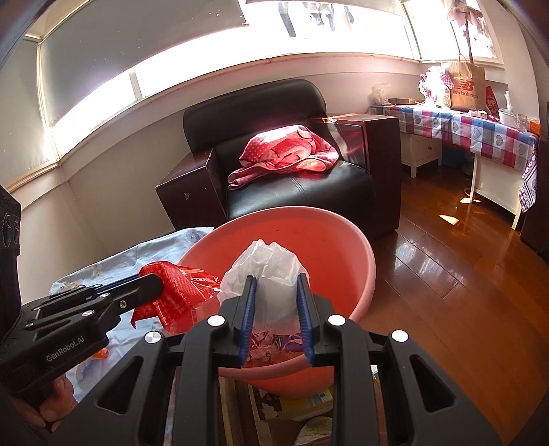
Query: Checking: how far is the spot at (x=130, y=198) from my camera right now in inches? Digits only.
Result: 46.5
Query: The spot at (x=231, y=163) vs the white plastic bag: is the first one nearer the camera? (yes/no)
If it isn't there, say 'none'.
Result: no
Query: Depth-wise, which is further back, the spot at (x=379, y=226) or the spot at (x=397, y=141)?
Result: spot at (x=379, y=226)
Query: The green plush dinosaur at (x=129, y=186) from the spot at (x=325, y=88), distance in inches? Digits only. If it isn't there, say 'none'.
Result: none
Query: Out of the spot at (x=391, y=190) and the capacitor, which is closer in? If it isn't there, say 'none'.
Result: none
